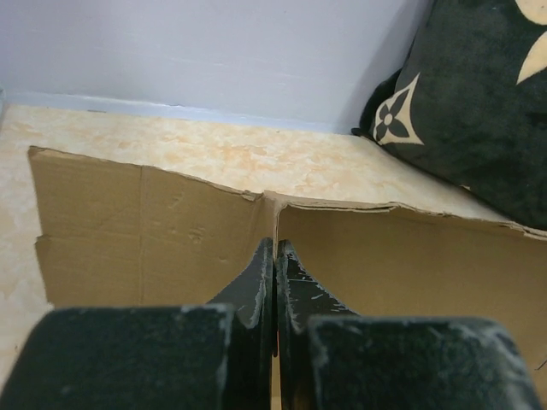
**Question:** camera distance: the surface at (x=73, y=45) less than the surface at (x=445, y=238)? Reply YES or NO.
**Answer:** NO

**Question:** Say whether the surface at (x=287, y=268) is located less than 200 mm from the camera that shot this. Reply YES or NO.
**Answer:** YES

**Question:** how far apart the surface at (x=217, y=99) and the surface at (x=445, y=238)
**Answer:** 497 mm

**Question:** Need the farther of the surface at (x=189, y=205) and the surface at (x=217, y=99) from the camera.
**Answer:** the surface at (x=217, y=99)

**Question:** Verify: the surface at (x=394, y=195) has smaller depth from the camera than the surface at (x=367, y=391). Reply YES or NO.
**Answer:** NO

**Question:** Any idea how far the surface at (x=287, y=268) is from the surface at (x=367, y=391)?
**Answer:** 80 mm

